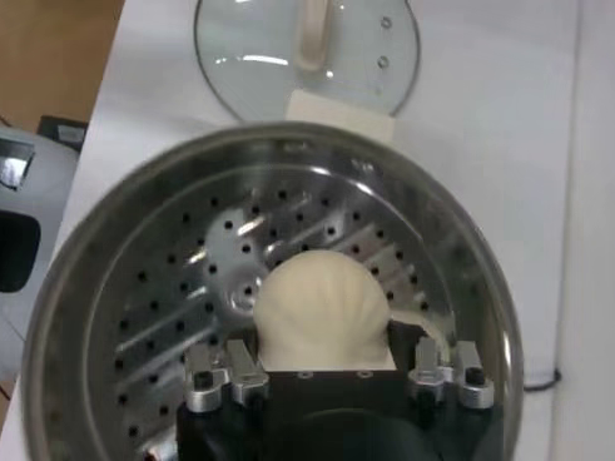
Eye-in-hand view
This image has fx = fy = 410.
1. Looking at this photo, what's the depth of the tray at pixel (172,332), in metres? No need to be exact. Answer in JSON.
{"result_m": 0.31}
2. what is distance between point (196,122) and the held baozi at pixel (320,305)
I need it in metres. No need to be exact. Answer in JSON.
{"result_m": 0.35}
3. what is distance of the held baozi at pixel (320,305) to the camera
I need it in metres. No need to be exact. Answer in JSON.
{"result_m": 0.21}
